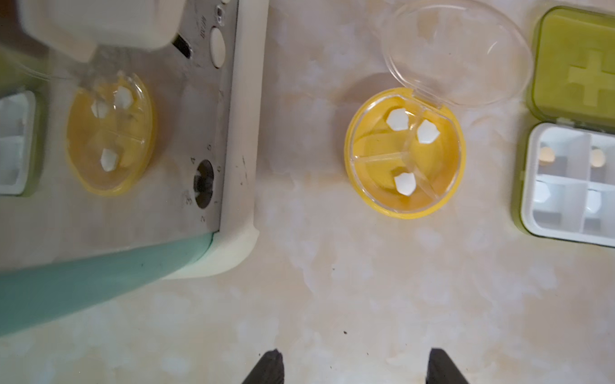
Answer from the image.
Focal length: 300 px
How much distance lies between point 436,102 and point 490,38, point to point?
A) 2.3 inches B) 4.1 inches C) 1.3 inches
A)
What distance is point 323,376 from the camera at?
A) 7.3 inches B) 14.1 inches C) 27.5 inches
A)
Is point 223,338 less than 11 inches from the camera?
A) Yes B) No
A)
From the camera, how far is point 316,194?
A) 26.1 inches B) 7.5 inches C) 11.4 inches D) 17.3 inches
B)
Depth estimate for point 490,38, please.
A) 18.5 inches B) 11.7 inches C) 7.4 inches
C)
